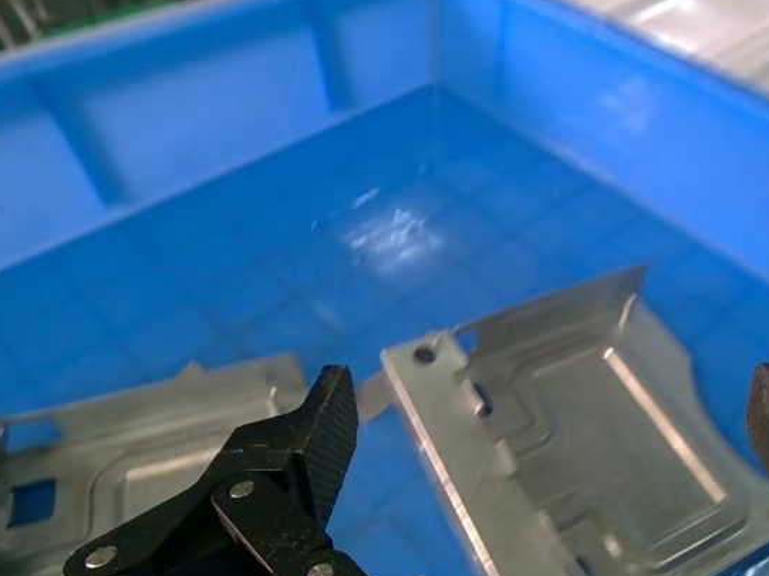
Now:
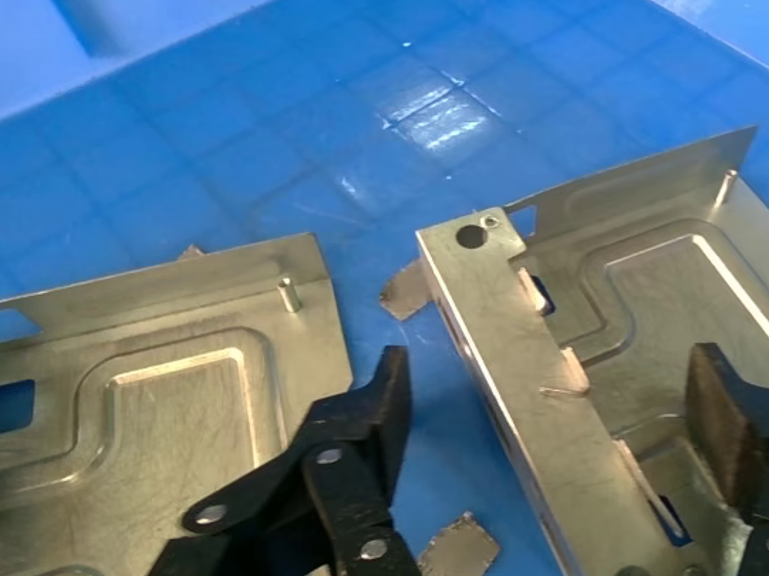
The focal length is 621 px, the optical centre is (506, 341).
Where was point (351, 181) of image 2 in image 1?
[327, 309]
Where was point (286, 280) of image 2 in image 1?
[271, 390]
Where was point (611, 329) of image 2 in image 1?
[538, 425]
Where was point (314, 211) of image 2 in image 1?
[296, 333]
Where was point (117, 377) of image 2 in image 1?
[127, 474]
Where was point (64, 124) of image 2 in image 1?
[85, 260]
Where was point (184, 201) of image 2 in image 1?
[186, 325]
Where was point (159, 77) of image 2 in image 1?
[167, 220]
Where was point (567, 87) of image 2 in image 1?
[504, 230]
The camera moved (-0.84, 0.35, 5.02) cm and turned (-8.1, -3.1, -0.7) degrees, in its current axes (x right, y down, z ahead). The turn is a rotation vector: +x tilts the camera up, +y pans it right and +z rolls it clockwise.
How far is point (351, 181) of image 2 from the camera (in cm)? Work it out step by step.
Same point in image 1: (327, 309)
Lens distortion: small
Corrected for the turn = (327, 309) rotated by (8.1, 3.1, 0.7) degrees = (361, 219)
Parallax in y = 219 - 181 = 38 px
Pixels from centre = 219 - 341 = -122 px
Depth = (focal length × move down - pixels from centre × move ahead) / parallax = (621 × 0.35 - (-122) × 5.02) / 38 = (217.35 - (-612.44)) / 38 = 829.79 / 38 = 21.8 cm
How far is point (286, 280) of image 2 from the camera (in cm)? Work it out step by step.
Same point in image 1: (271, 390)
Lens distortion: small
Corrected for the turn = (271, 390) rotated by (8.1, 3.1, 0.7) degrees = (309, 299)
Parallax in x = 309 - 286 = 23 px
Pixels from centre = 309 - 506 = -197 px
Depth = (focal length × move right - pixels from centre × move ahead) / parallax = (621 × (-0.84) - (-197) × 5.02) / 23 = (-521.64 - (-988.94)) / 23 = 467.3 / 23 = 20.3 cm
